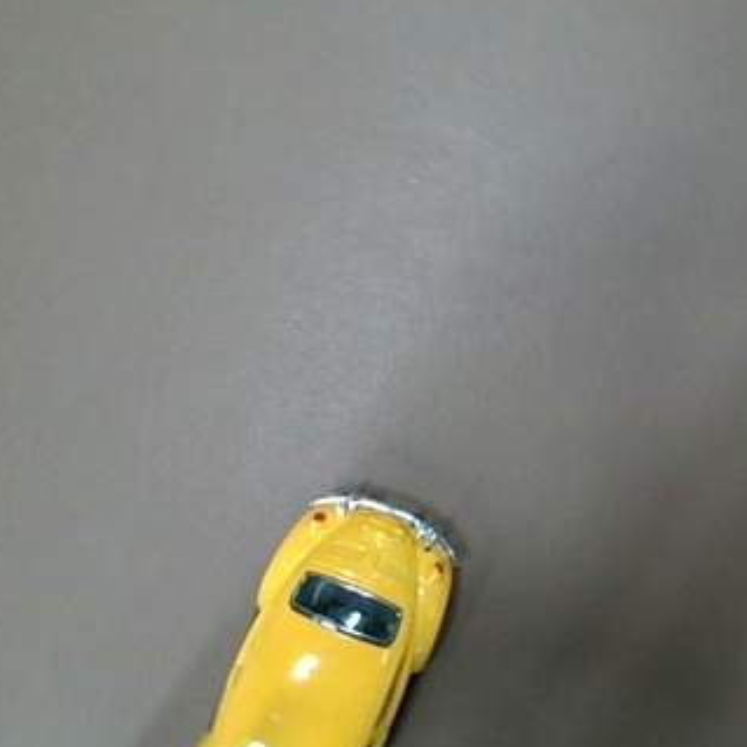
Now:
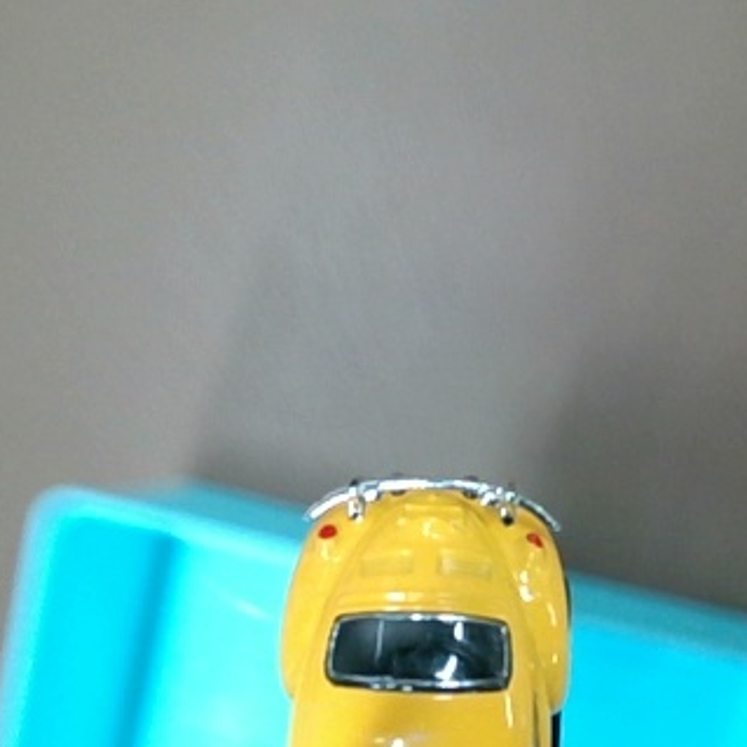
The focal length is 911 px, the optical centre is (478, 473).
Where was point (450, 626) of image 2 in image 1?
moved
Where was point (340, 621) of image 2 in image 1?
moved
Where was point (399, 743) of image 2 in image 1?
moved
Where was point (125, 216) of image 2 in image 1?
[52, 493]
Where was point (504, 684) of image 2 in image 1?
moved
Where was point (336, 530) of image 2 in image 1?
moved
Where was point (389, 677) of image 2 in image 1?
moved
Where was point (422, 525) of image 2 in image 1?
moved
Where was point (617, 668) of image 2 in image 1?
out of view
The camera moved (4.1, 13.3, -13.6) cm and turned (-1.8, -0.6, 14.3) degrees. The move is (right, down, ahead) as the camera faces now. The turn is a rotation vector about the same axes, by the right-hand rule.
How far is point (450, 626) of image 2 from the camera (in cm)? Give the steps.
Match in image 1: it moved, so can't triangulate
Estimated depth ≈ 13.8 cm
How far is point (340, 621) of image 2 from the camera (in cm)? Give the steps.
Match in image 1: it moved, so can't triangulate
Estimated depth ≈ 13.9 cm
